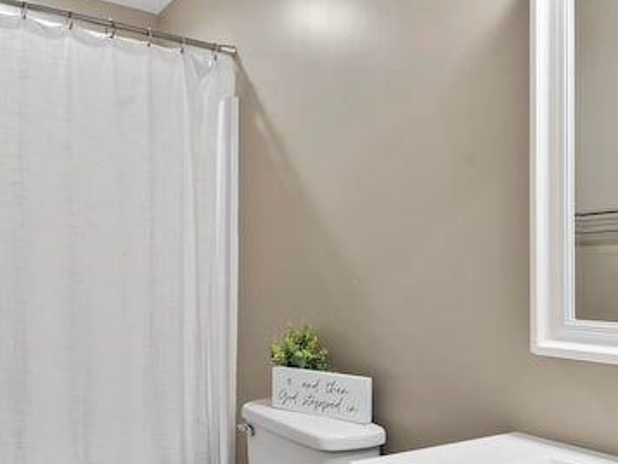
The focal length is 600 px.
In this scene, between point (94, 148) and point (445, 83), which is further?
point (94, 148)

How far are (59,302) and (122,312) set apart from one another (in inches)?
8.2

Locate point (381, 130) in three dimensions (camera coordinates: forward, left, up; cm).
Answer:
(168, -19, 27)

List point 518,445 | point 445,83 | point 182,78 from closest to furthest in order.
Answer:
point 518,445 < point 445,83 < point 182,78

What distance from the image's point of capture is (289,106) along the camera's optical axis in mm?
2040

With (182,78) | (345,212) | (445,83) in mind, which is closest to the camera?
(445,83)

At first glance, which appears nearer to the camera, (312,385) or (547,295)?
(547,295)

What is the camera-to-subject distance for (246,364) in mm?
2189

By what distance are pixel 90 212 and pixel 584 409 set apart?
1480 mm

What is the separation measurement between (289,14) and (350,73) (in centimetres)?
42

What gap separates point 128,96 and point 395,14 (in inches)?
36.1

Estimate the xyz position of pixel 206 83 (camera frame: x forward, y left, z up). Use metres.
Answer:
(2.23, 0.38, 0.54)

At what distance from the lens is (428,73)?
1.55 m

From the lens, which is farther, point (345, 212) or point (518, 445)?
point (345, 212)

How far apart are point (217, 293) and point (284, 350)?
49 centimetres

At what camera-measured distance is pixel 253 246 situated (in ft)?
7.26

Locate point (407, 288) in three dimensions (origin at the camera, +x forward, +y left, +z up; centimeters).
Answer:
(158, -25, -15)

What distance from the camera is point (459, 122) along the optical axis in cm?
147

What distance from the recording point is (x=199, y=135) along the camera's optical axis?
218 cm

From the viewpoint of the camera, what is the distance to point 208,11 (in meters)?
2.51

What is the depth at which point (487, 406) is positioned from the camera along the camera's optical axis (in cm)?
137

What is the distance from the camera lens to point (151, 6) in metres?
2.83

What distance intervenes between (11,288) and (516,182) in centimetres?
143
